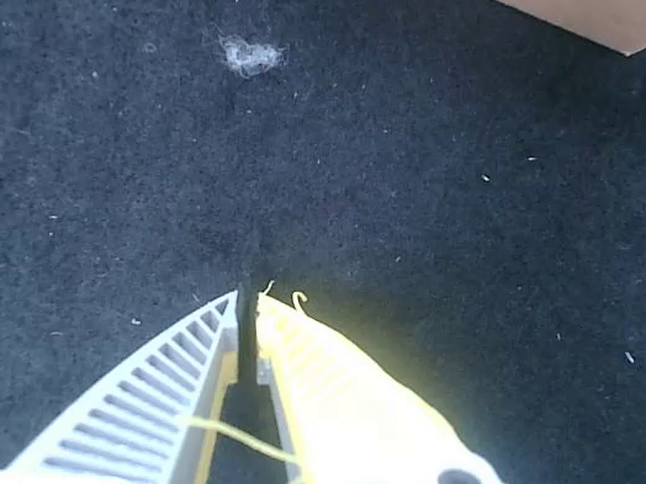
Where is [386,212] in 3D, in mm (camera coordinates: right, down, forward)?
(15, -7, 130)

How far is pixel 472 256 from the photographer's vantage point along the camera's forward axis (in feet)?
0.433

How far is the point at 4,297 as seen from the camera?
0.403 ft

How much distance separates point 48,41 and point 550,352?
0.135 meters

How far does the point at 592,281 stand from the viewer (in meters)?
0.137

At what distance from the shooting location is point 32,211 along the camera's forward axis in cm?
12.3

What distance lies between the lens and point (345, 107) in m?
0.129

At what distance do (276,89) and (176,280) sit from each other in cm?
4.9

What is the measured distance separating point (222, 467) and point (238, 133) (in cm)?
7.8

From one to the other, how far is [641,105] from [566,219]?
35 millimetres

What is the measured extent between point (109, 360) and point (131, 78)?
0.064 meters

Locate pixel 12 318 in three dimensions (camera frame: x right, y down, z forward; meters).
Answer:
(-0.069, 0.017, 0.123)

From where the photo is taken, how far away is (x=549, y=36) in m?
0.140

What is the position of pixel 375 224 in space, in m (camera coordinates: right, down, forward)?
(0.012, -0.004, 0.130)

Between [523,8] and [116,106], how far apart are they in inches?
3.99

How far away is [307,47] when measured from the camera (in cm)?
13.4

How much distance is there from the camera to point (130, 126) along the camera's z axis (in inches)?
4.93

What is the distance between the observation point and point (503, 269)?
0.435ft
